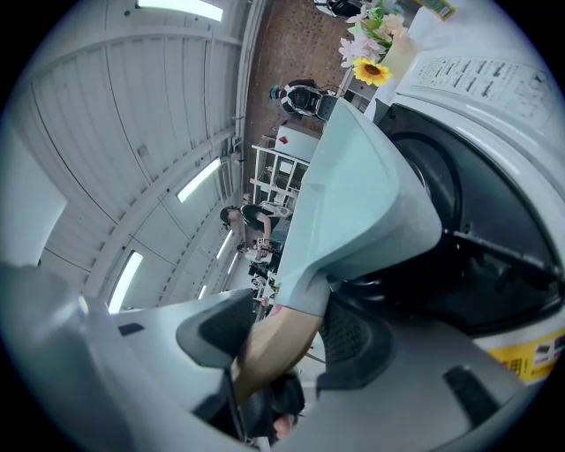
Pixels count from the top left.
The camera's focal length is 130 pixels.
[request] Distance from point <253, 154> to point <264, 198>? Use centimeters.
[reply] 133.3 centimeters
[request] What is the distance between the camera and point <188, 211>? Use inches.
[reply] 106.9 inches
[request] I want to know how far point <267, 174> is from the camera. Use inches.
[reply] 141.2 inches
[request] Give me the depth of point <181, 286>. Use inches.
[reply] 121.0 inches
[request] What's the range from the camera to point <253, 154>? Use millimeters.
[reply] 3540 millimeters
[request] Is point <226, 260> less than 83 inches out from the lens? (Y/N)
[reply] N
